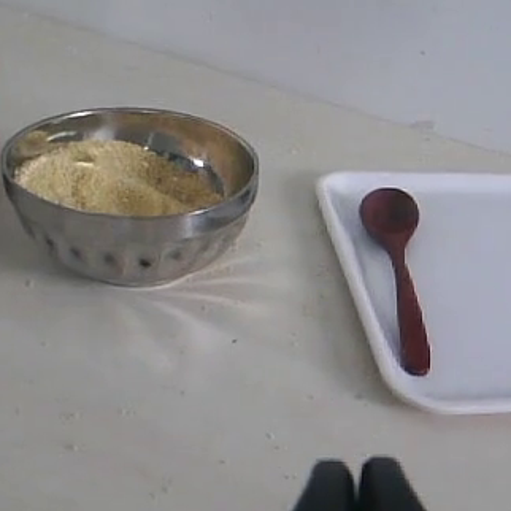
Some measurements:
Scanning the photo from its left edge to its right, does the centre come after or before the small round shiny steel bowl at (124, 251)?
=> After.
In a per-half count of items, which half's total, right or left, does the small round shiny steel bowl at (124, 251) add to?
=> Left.
